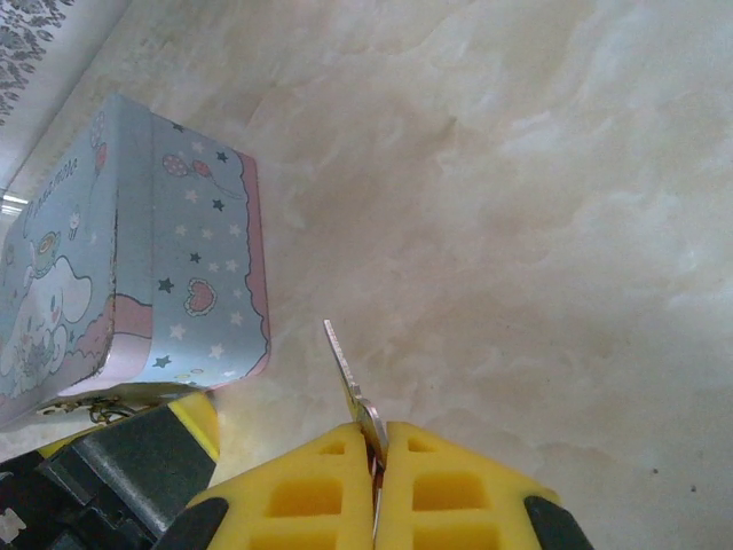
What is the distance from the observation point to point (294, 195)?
22.5 centimetres

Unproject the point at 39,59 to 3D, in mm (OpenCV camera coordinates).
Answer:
(-375, -253, 511)

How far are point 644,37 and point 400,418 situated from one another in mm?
144

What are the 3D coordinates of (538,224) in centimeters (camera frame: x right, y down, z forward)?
(5.5, -1.8, 14.3)

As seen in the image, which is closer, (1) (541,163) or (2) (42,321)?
(1) (541,163)

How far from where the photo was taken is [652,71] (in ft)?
0.422

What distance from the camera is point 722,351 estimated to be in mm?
108

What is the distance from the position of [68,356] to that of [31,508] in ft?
0.180

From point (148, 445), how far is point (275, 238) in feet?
0.359

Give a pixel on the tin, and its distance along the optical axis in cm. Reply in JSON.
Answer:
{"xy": [172, 265], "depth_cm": 18.7}

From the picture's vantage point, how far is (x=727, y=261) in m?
0.110

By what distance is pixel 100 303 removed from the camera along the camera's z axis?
0.556ft

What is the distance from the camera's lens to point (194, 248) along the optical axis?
7.82 inches

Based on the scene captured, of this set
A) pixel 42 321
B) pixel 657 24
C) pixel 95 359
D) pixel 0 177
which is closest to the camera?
pixel 657 24

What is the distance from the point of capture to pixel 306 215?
21.7 centimetres

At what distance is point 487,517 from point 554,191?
4.31 inches

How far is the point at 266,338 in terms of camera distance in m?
0.216

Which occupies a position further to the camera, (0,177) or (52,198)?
(0,177)

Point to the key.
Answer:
(349,378)
